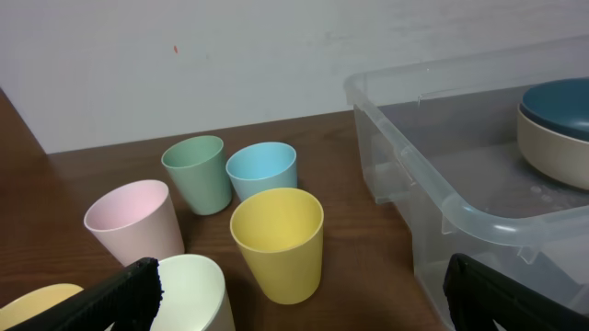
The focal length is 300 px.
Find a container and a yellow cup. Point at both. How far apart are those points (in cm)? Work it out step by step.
Container: pixel (436, 130), depth: about 39.6 cm
Yellow cup: pixel (277, 220), depth: about 28.5 cm
Difference across the image: about 22.7 cm
Depth difference = 39.6 - 28.5 = 11.1 cm
Distance = sqrt(difference across the image^2 + depth difference^2) = sqrt(22.7^2 + 11.1^2) = 25.3 cm
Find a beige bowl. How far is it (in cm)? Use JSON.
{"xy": [555, 152], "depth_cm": 30.9}
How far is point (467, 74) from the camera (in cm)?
36.3
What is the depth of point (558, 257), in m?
0.160
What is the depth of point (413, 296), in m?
0.256
